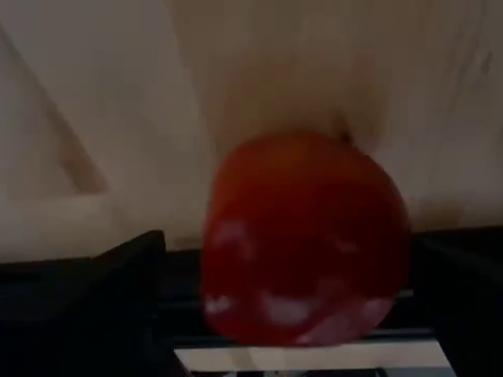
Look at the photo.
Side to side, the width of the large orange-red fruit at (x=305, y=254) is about 58 mm.
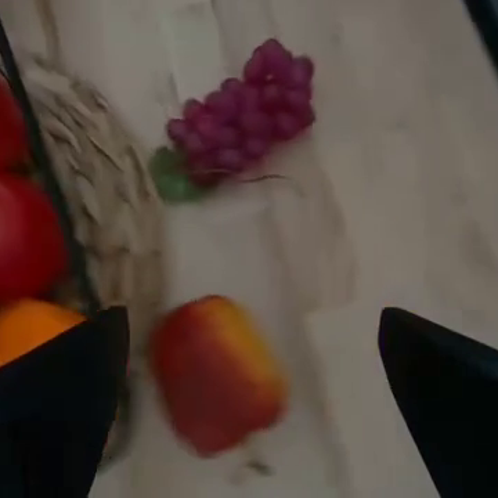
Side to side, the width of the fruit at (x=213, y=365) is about 64 mm.
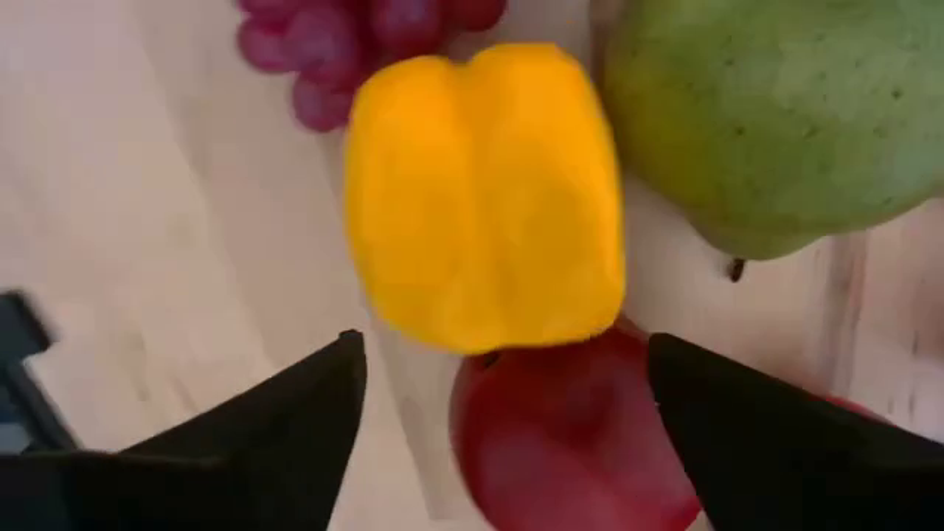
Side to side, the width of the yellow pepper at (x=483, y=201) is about 48 mm.
